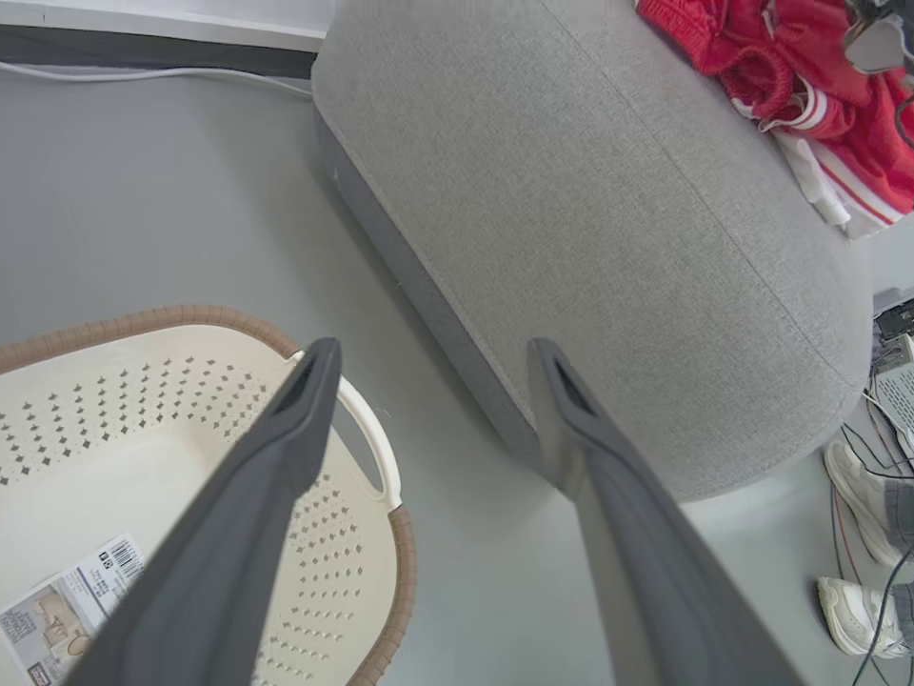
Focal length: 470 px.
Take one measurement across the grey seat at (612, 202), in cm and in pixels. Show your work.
True span ≈ 28.7 cm
Edge pixels: (429, 325), (740, 117)
Apparent span = sqrt((740 - 429)^2 + (325 - 117)^2) = 374 px
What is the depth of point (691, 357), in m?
0.295
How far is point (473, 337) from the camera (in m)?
0.392
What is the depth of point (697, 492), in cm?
32.9
